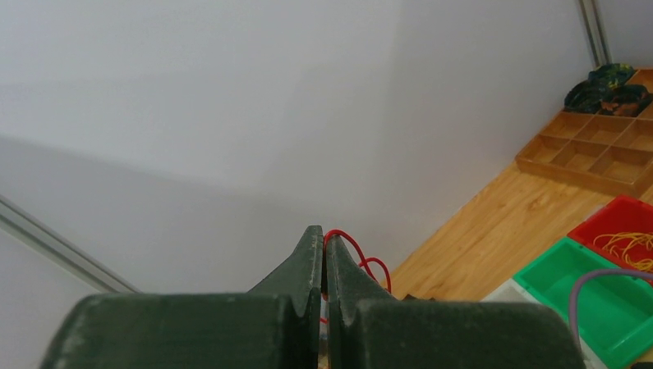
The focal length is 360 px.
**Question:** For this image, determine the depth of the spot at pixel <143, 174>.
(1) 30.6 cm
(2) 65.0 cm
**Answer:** (2)

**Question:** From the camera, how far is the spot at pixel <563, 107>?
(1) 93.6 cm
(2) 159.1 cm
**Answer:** (1)

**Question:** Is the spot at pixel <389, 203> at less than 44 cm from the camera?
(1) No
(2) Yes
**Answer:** (1)

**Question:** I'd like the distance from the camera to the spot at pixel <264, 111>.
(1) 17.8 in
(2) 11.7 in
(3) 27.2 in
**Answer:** (3)

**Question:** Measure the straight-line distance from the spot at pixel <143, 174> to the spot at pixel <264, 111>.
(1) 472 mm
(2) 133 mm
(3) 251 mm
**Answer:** (3)

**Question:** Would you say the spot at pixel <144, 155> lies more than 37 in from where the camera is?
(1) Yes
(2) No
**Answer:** (2)

